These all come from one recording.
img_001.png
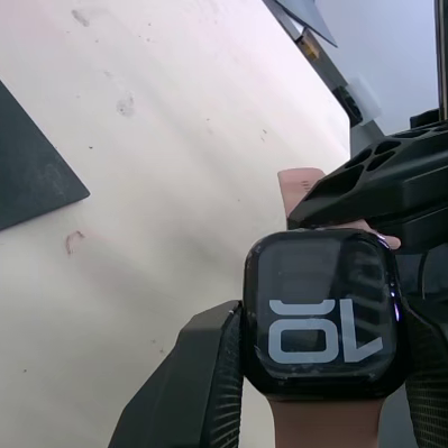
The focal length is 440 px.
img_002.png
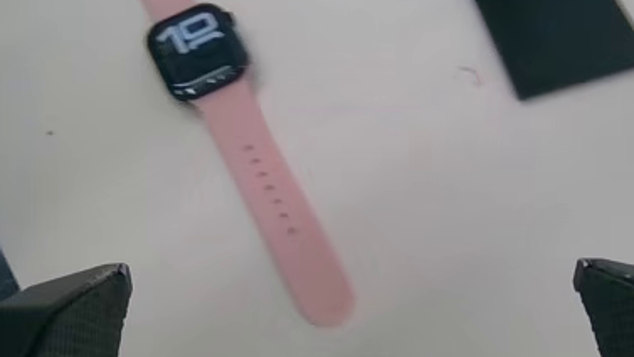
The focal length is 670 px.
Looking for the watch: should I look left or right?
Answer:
left
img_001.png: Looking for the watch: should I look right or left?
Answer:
right
